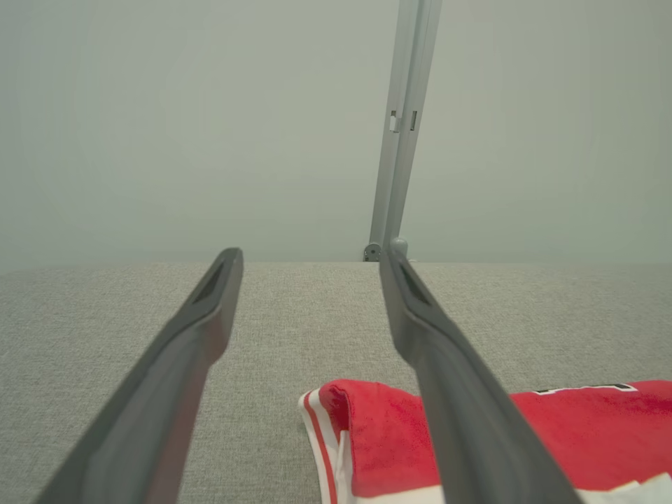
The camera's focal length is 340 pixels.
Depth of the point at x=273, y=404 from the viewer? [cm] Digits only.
22.1
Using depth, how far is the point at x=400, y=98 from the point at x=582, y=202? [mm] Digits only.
468
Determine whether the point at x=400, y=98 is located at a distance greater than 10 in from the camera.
yes
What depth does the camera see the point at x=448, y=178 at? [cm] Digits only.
69.6
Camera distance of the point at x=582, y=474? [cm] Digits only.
19.4
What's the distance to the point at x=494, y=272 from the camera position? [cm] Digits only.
41.4
